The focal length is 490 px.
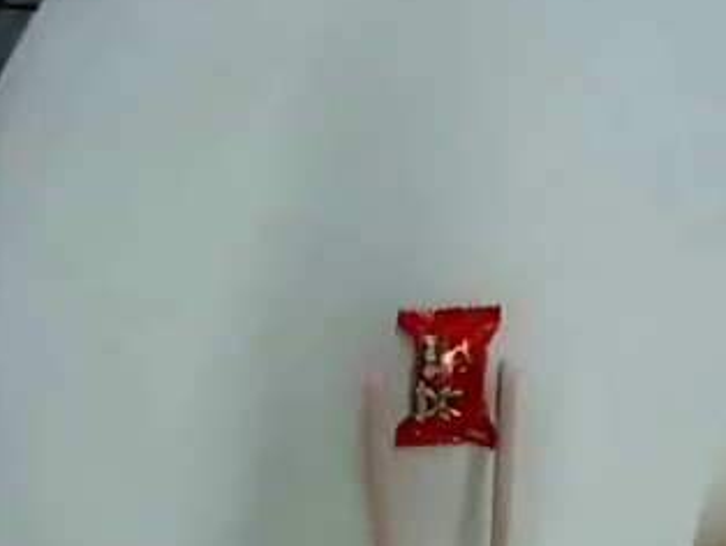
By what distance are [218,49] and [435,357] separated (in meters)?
0.156

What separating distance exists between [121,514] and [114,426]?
0.034 metres

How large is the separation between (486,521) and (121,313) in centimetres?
14.9

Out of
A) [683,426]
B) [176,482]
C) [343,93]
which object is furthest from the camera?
[343,93]

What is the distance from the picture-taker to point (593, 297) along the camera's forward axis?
14.6cm

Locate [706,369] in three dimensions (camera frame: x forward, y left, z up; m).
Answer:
(0.135, -0.116, -0.029)

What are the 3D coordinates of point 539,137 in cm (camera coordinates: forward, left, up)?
(16.1, -6.0, 5.0)

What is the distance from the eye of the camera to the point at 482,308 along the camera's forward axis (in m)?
0.145

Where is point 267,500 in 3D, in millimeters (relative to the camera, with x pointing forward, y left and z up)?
(147, 34, -73)

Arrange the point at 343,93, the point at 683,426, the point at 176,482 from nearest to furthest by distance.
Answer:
the point at 683,426
the point at 176,482
the point at 343,93

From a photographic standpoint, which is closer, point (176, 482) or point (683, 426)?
point (683, 426)

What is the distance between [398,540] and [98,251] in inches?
6.15

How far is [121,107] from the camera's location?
192 millimetres

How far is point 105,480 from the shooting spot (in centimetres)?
15.8

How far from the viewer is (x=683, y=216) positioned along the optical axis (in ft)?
0.483

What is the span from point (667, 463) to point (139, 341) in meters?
0.190

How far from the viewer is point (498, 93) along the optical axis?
16.6 centimetres

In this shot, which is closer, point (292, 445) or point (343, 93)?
point (292, 445)

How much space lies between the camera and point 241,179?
17.3cm

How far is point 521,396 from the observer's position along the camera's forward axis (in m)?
0.143

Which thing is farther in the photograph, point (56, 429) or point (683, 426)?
point (56, 429)

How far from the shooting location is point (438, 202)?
0.160 meters

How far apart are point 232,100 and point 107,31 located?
4.16 inches
